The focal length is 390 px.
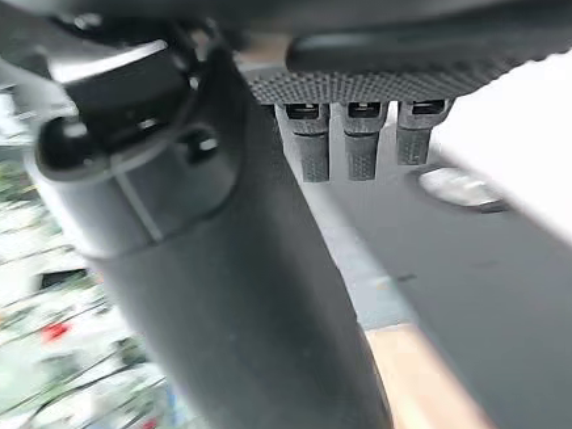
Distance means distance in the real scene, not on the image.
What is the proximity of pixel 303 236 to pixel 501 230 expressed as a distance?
720mm

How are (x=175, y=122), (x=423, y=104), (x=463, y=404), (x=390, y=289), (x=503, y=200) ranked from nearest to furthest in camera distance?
1. (x=175, y=122)
2. (x=423, y=104)
3. (x=463, y=404)
4. (x=390, y=289)
5. (x=503, y=200)

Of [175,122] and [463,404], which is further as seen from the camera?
[463,404]

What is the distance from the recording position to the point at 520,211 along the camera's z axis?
2.435ft

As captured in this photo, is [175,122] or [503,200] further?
[503,200]

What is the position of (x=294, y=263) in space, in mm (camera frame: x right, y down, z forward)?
(1, 8, 68)

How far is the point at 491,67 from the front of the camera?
62 millimetres

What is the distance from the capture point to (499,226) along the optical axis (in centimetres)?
69.4

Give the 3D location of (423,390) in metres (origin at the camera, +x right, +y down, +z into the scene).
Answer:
(0.152, 0.194, 0.430)

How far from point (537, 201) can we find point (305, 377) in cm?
82.7

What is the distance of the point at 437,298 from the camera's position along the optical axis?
532mm

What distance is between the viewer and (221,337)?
0.216ft

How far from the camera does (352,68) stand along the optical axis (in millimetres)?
63

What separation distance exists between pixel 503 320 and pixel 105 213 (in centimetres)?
56.5

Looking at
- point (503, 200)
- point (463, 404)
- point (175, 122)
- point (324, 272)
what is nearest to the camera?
point (175, 122)

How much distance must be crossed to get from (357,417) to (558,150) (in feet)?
2.60

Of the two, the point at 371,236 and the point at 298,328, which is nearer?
the point at 298,328

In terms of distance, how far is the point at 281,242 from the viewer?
0.215 feet

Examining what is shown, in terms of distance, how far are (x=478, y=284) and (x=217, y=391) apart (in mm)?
575

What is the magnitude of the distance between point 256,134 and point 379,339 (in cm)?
47.1

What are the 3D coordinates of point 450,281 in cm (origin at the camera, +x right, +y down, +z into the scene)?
(23.9, 9.6, 56.1)

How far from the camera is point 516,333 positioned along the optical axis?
1.606ft

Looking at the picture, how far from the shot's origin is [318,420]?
77mm
